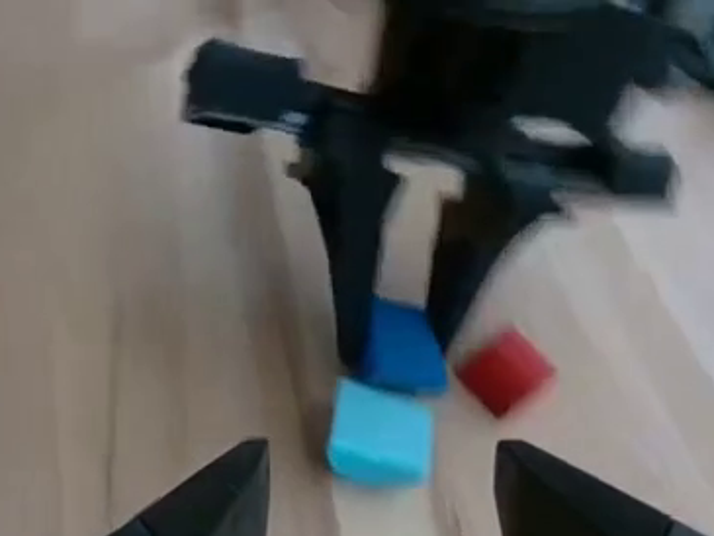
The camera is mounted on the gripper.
Can you see whether the blue block near x=380, y=448 or the red block near x=505, y=370 is farther from the camera?

red block

How broad is the blue block near x=380, y=448? Report lengths in mm.

36

Tell me if the red block near x=505, y=370 would slide into a 52 mm opening without touching the sides.

yes

